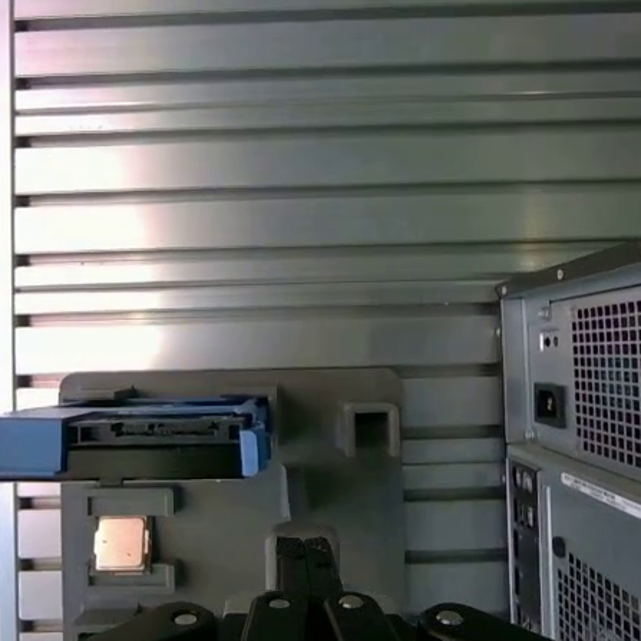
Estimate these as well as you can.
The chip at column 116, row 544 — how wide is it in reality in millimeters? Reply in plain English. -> Somewhere near 34 mm.
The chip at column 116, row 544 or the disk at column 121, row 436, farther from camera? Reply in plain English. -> I think the chip.
